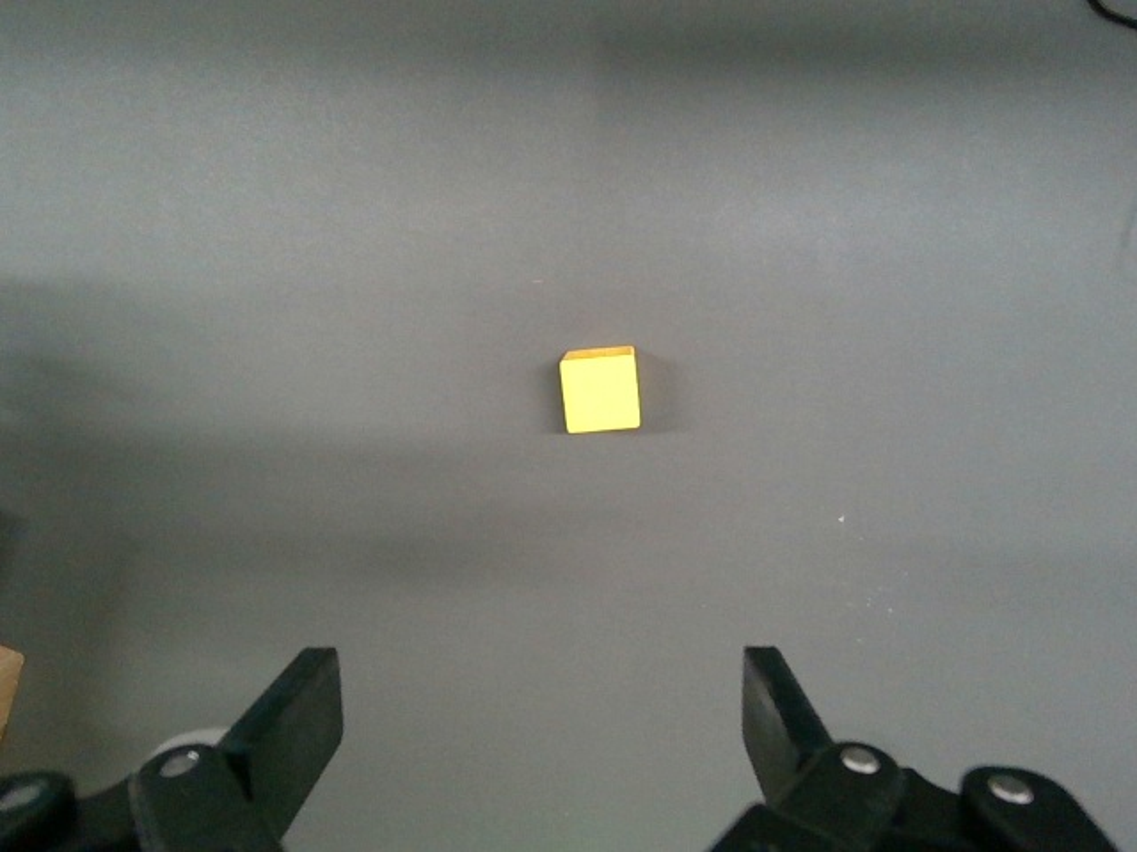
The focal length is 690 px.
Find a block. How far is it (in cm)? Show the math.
Position in the image: (597, 377)
Edges: (596, 348), (603, 429)
Size in pixels = sqrt((603 - 596)^2 + (429 - 348)^2) = 81 px
Real size ≈ 5.7 cm
Distance = focal length * real size / size in pixels = 690 * 5.7 / 81 = 48.6 cm
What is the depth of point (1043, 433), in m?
0.50
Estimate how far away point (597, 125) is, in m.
0.47
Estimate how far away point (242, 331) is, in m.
0.52
